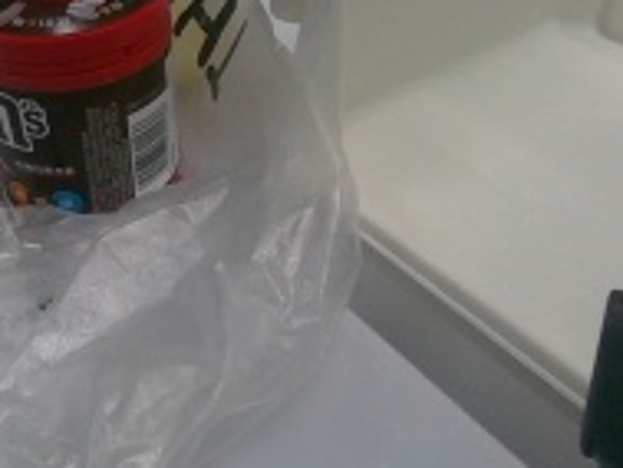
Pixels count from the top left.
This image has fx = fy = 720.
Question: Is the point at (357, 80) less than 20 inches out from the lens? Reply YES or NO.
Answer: YES

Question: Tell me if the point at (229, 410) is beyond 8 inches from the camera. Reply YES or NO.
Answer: NO

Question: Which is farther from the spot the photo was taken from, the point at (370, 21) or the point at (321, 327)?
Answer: Looks like the point at (370, 21).

